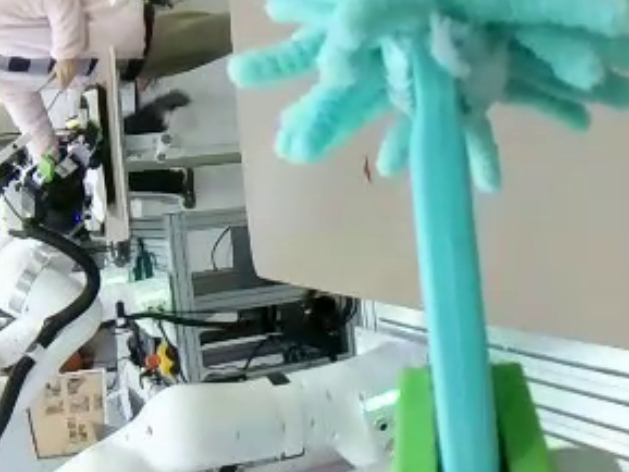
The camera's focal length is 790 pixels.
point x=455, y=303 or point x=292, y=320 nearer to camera point x=455, y=303
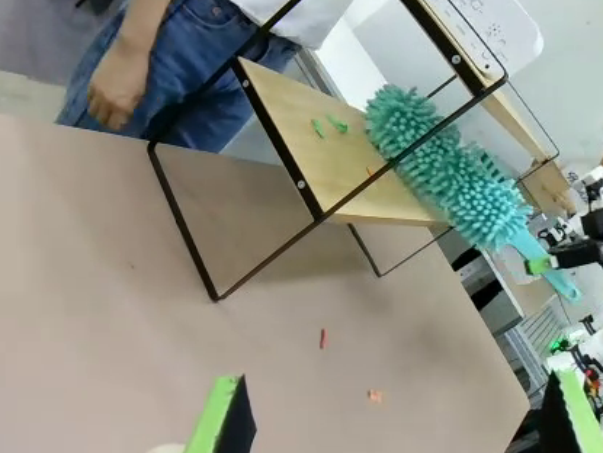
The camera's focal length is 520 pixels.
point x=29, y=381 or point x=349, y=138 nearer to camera point x=29, y=381
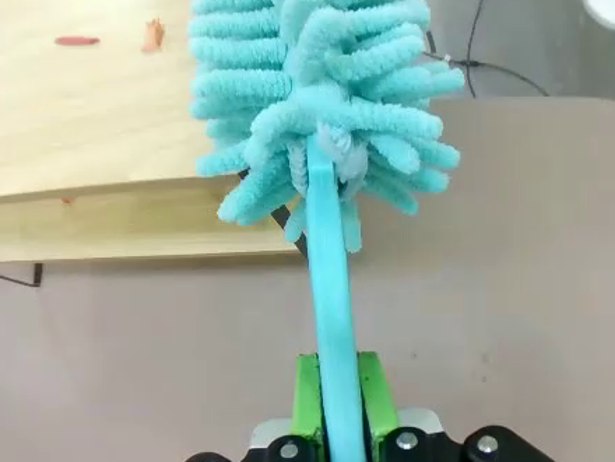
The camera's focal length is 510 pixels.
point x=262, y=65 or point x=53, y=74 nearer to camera point x=262, y=65
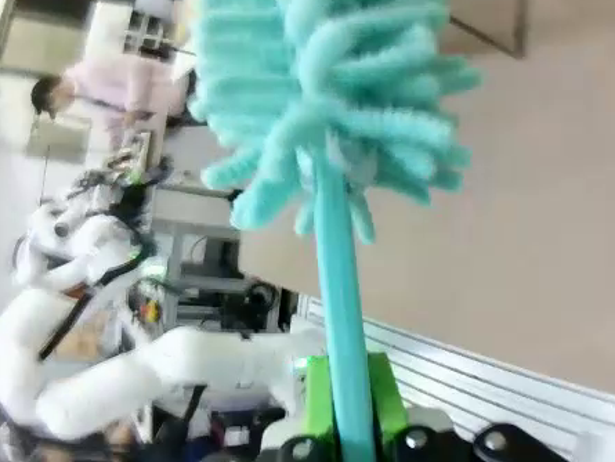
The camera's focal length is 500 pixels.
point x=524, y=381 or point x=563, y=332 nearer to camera point x=563, y=332
